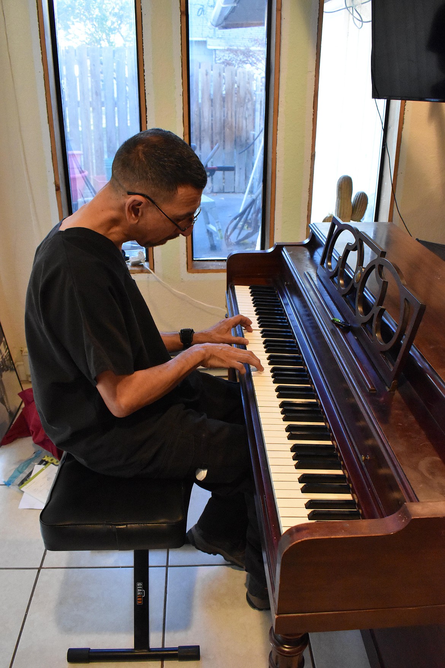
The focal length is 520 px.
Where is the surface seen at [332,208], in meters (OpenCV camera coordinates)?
(0.70, -0.80, 3.31)

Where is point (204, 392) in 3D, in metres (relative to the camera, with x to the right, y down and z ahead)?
(-0.06, 0.21, 1.83)

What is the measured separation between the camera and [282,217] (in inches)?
119

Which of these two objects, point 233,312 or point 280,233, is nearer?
point 233,312

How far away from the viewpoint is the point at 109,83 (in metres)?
2.85

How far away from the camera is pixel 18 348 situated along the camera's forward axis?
3064mm

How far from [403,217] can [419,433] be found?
232 centimetres

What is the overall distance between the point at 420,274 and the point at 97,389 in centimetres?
105

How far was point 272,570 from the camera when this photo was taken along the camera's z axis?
3.40 ft

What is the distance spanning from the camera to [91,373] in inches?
48.8

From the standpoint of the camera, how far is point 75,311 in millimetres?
1202

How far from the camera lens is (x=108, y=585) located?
1.87 m

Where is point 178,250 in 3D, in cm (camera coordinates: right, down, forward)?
(-26, -49, 303)

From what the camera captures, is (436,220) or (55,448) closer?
(55,448)

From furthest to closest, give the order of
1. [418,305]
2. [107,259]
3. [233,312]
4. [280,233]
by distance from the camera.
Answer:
[280,233]
[233,312]
[107,259]
[418,305]

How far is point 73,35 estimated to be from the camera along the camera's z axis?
108 inches

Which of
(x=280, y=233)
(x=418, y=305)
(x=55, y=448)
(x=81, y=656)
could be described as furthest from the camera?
(x=280, y=233)

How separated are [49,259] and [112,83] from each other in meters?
2.03

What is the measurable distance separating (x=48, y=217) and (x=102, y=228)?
168 cm

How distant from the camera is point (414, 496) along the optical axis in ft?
3.00

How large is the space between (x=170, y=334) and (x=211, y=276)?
1221mm

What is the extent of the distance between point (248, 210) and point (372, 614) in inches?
103

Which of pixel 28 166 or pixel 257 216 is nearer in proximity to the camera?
pixel 28 166
